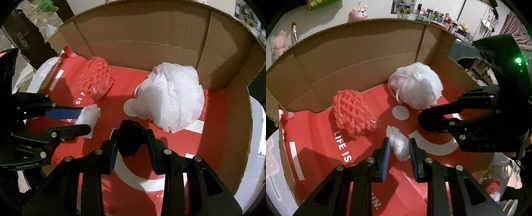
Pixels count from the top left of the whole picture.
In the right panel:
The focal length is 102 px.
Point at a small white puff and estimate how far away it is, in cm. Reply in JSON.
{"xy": [399, 144], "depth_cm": 11.5}
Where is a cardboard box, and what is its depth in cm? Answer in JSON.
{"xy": [359, 50], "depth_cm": 11.8}
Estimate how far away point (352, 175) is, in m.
0.06
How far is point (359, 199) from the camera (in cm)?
4.0
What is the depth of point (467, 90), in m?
0.20
